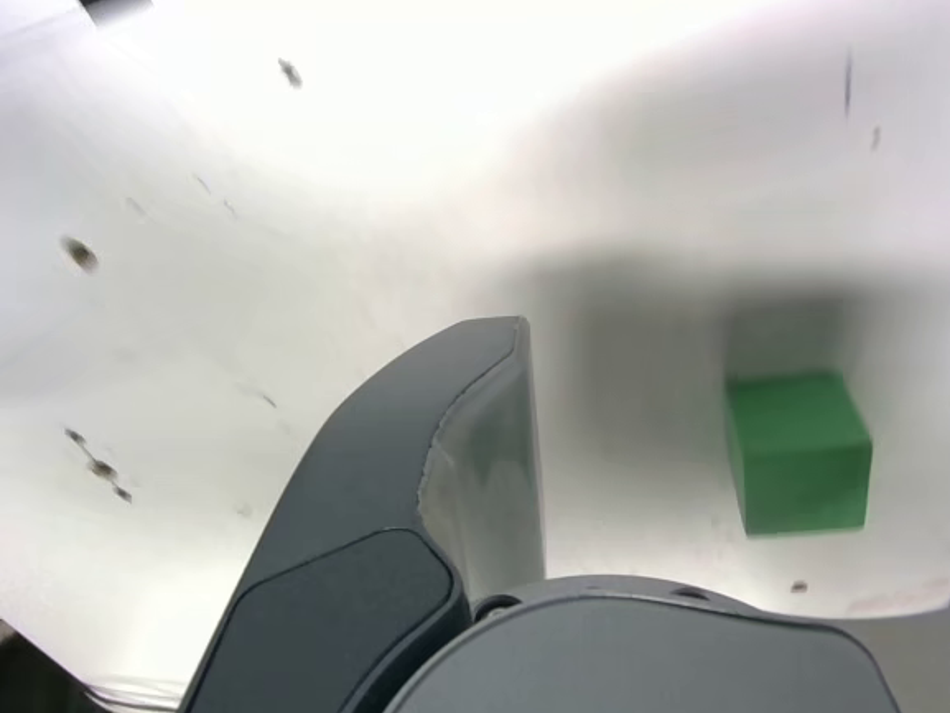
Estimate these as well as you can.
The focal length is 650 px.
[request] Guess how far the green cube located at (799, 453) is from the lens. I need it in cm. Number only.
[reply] 20.4
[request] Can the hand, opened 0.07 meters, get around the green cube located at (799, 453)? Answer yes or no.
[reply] Yes
